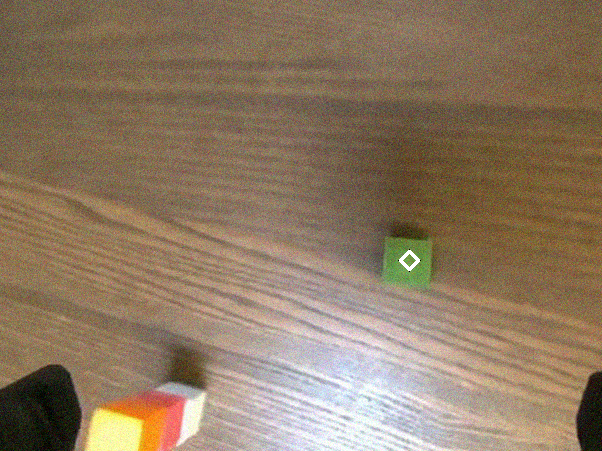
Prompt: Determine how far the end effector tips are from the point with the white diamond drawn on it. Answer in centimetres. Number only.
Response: 19.8

